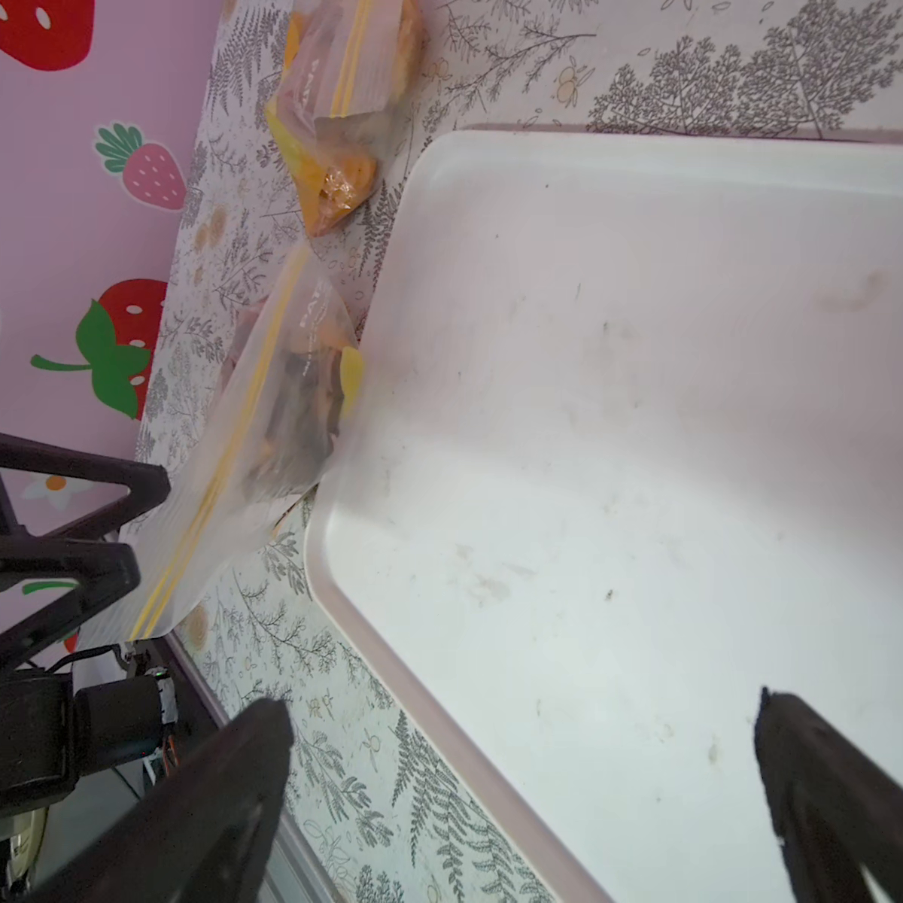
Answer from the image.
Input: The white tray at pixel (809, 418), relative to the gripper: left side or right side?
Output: right
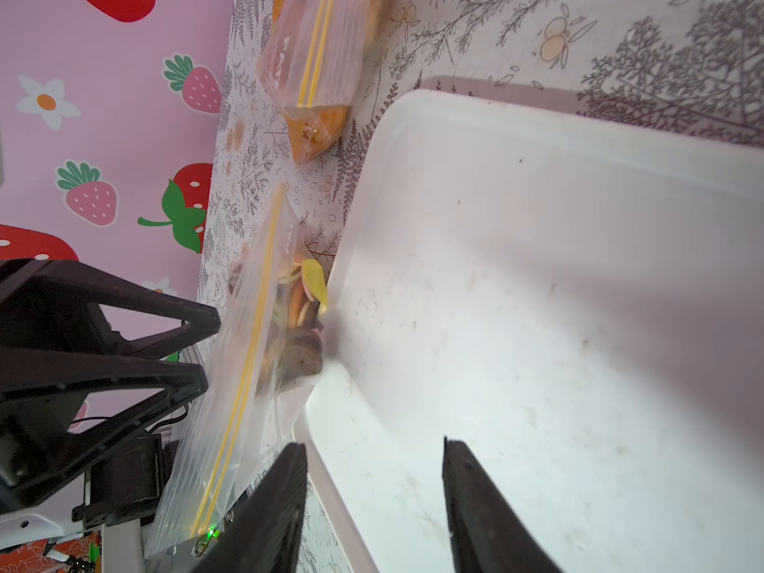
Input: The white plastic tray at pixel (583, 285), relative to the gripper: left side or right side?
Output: right
